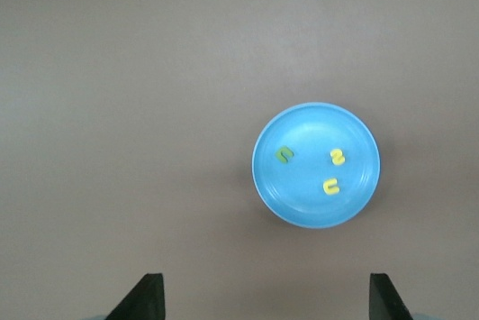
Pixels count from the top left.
Along the gripper's pointing direction, the blue plate at 293,167 lies ahead of the fingertips by 15.6 inches.
For alignment with the blue plate at 293,167, the direction of travel is right.
